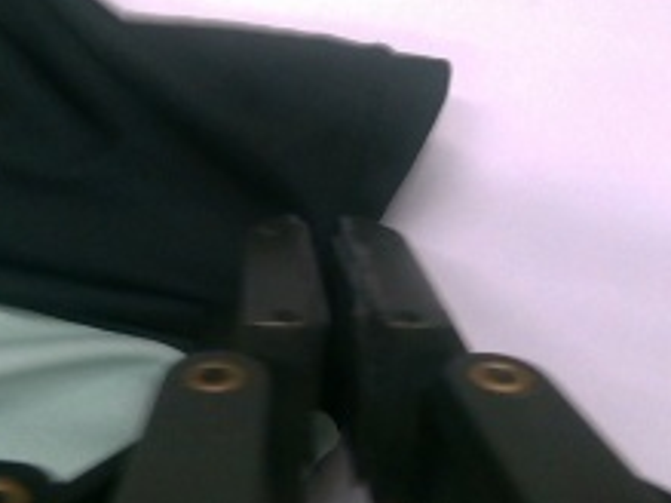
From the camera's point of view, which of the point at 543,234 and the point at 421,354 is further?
the point at 543,234

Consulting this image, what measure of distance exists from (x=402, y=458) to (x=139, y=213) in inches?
3.53

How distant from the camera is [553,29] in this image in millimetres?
152

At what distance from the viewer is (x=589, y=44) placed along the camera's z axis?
0.151m

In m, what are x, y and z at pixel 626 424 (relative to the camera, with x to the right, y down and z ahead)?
(0.048, 0.029, 0.116)

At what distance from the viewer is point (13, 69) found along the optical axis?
160 millimetres

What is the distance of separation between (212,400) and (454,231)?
0.073 m

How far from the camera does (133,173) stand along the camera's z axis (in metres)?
0.152

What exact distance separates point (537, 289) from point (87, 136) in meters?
0.107

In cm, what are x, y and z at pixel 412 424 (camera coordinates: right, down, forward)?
(0.9, 2.1, 8.0)

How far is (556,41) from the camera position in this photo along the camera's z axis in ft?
0.495

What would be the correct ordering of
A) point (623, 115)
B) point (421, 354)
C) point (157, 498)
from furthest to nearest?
1. point (623, 115)
2. point (421, 354)
3. point (157, 498)

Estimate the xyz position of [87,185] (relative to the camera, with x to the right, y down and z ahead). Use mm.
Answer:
(-57, -15, 149)

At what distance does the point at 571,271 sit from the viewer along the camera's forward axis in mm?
127

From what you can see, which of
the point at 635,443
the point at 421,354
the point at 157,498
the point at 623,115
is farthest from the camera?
the point at 623,115

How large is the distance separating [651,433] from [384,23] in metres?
0.097

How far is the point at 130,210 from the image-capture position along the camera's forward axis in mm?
145

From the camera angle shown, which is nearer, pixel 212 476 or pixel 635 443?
pixel 212 476

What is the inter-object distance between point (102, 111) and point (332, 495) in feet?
0.357

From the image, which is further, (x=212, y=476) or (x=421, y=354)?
(x=421, y=354)

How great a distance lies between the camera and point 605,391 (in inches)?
4.64

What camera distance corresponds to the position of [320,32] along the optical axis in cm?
14.6

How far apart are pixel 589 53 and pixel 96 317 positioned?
118mm
